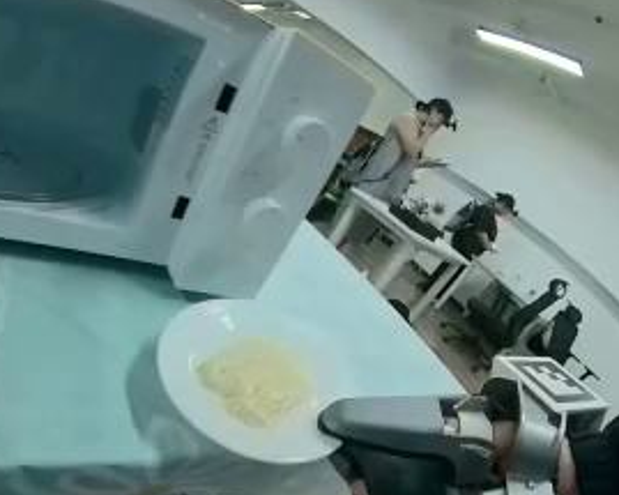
Okay, the point at column 49, row 420 versus the point at column 231, row 176: which one's closer to the camera? the point at column 49, row 420
quick q: the point at column 90, row 334 farther from cam than the point at column 217, row 235? no
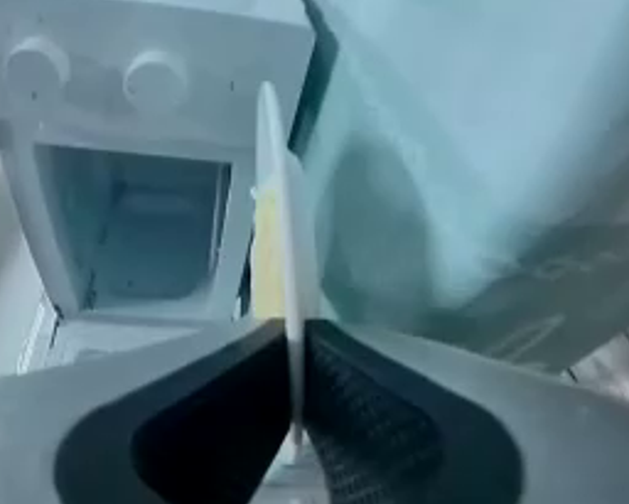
Okay, the point at column 101, row 377 versus the point at column 45, row 82: which one's closer to the camera? the point at column 101, row 377
quick q: the point at column 433, row 330 farther from cam than the point at column 128, row 389? yes
